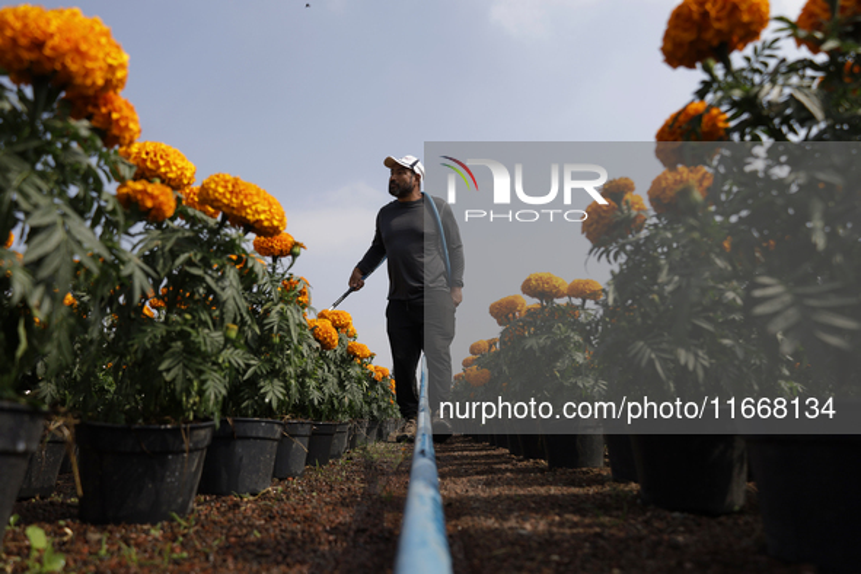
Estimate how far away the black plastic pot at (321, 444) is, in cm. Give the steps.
Edge pixels: (325, 422), (316, 466)
Real size: about 35.4 cm
Apparent size = sqrt((325 - 316)^2 + (466 - 422)^2) = 45 px
Focal length: about 550 px
Depth = focal length * real size / apparent size = 550 * 35.4 / 45 = 432.7 cm
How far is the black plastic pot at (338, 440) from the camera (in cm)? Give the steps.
Edge pixels: (343, 422), (336, 459)
Real size: about 36.2 cm
Apparent size = sqrt((343 - 336)^2 + (459 - 422)^2) = 38 px
Depth = focal length * real size / apparent size = 550 * 36.2 / 38 = 523.9 cm
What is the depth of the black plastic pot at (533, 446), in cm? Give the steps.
Edge pixels: (521, 446), (544, 446)
Real size: about 20.0 cm
Apparent size = 544 - 521 = 23 px
Depth = focal length * real size / apparent size = 550 * 20.0 / 23 = 478.3 cm
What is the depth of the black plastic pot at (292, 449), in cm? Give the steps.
Edge pixels: (297, 421), (287, 478)
Real size: about 38.1 cm
Apparent size = sqrt((297 - 287)^2 + (478 - 421)^2) = 58 px
Depth = focal length * real size / apparent size = 550 * 38.1 / 58 = 361.3 cm
